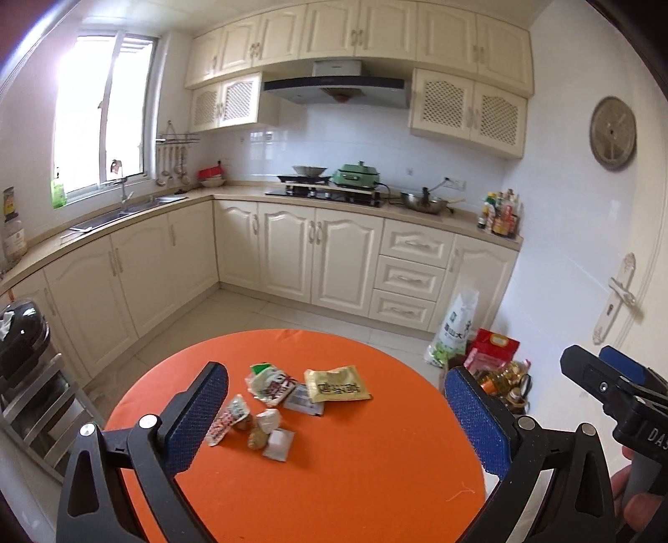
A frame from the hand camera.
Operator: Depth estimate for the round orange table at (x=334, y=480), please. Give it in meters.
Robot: 0.2
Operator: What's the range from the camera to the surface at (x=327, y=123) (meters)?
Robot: 1.9
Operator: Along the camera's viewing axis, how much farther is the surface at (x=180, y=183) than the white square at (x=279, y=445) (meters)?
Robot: 1.8
